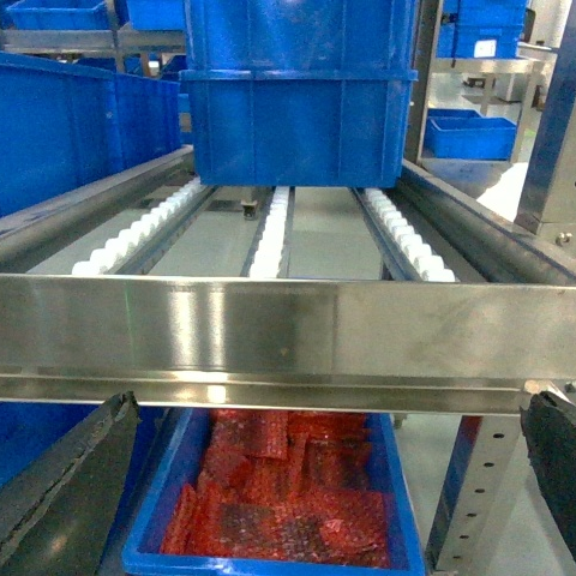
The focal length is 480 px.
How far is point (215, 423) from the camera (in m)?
0.914
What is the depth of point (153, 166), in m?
0.752
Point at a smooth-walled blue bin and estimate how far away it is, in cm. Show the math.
Location: (243, 35)
Edge pixels: (187, 35), (412, 35)
Size in the image = 412 - 187 = 225 px
Physical size ≈ 31.5 cm
Distance from the camera = focal length * physical size / size in the image = 480 * 31.5 / 225 = 67.2 cm
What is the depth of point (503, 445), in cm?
57.4
